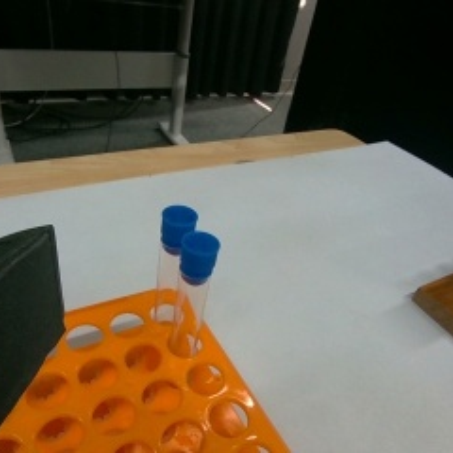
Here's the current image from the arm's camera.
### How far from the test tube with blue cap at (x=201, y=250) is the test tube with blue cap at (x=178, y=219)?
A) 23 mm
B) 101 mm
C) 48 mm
A

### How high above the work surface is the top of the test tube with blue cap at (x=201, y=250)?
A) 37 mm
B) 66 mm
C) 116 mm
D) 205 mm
C

